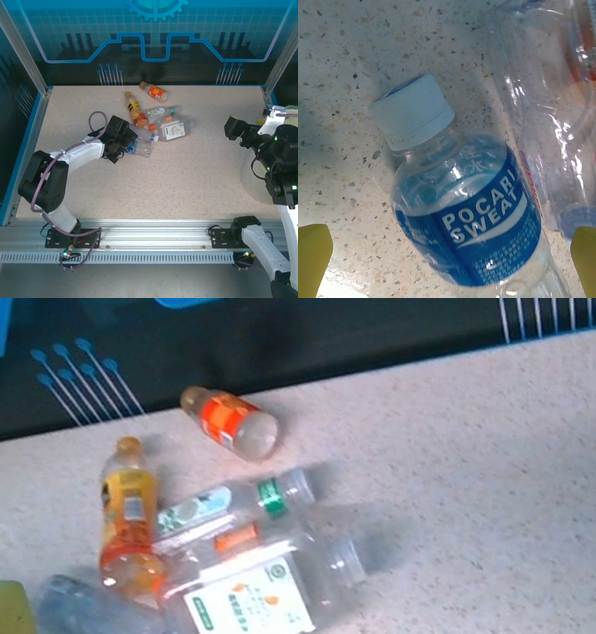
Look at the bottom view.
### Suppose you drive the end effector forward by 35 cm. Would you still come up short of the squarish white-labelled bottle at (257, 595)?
no

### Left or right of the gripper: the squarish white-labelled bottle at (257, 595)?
left

